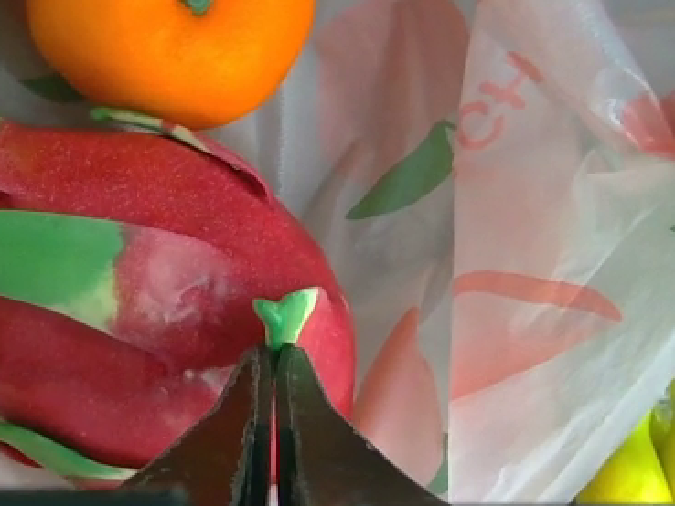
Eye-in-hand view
Tell me which of the spot at column 370, row 474 and the spot at column 381, row 247 sits nearer to the lens. -> spot at column 370, row 474
What's the camera depth reading for the spot at column 436, row 400, in inches? Leave out the unit. -> 8.4
closer to camera: the spot at column 496, row 430 or the spot at column 41, row 260? -> spot at column 41, row 260
Camera-wise, the spot at column 216, row 48 or the spot at column 97, row 238, which is closer? -> spot at column 97, row 238
What's the spatial distance between the spot at column 436, row 400 and the spot at column 381, row 247, in inches? Leave out the unit. -> 2.2
